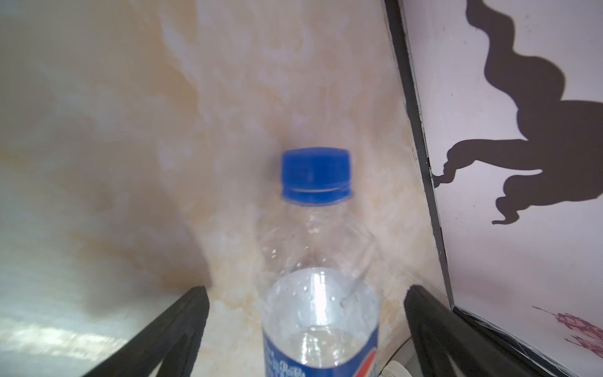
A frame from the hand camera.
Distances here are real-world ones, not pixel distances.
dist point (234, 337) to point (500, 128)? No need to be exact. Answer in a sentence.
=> It comes to 0.24 m.
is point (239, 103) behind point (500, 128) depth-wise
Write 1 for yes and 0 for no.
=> 0
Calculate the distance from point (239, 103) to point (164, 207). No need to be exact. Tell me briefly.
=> About 0.05 m, straight-line.
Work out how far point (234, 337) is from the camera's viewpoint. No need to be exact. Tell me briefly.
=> Approximately 0.12 m.
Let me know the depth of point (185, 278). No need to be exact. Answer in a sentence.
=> The depth is 0.10 m.
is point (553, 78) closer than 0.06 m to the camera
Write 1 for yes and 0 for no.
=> 0
